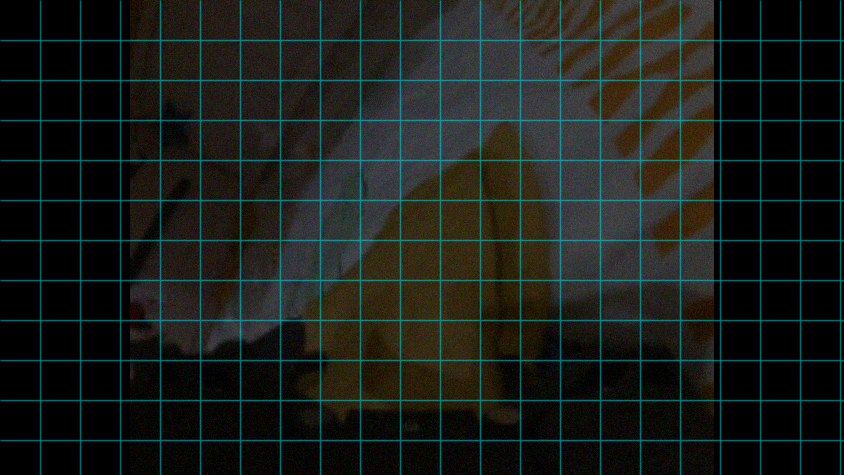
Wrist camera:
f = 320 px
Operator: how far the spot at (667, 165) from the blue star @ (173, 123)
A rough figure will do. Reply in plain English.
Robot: About 1652mm.
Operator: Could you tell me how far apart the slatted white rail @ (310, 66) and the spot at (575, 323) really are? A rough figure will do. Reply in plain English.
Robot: The distance is about 1144mm.
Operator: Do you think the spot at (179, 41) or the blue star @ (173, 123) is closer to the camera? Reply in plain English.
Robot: The spot at (179, 41) is closer.
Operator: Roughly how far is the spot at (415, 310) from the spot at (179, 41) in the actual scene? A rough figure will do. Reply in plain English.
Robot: 1436mm or so.
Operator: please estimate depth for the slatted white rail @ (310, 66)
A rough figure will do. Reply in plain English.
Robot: Maybe 956mm.
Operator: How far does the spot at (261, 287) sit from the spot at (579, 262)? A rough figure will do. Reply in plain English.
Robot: roughly 897mm
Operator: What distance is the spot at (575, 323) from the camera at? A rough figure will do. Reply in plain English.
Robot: Roughly 106mm.
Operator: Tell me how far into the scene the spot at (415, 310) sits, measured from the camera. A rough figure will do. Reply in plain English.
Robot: 155mm.
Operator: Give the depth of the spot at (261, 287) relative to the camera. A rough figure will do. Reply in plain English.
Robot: The spot at (261, 287) sits about 835mm away.
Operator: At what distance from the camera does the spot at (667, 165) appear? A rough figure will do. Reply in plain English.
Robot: Close to 94mm.
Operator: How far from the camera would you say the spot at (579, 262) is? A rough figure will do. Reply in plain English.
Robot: That's 116mm.
